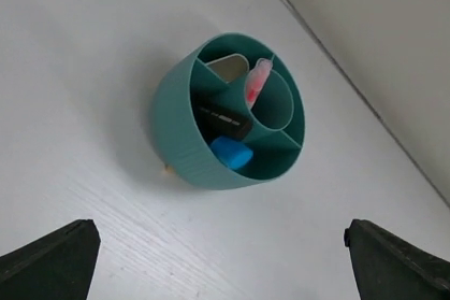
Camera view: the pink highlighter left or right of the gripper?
Relative to the gripper, the pink highlighter is on the right.

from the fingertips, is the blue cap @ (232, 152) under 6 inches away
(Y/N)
N

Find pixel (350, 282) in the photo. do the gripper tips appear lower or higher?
In the photo, the gripper tips appear higher than pixel (350, 282).

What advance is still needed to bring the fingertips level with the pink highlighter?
Moving straight along its axis, the tool tip reaches the level of the pink highlighter after 8.5 inches.

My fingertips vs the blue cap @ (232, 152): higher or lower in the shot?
In the shot, the fingertips appear lower than the blue cap @ (232, 152).

